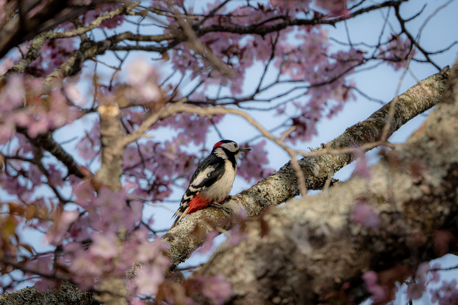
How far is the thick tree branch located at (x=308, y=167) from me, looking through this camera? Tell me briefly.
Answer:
About 70.9 cm from the camera.
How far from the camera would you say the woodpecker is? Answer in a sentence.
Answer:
It's roughly 83.4 cm from the lens.
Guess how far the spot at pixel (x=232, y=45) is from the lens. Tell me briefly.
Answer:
86.0 cm or so.
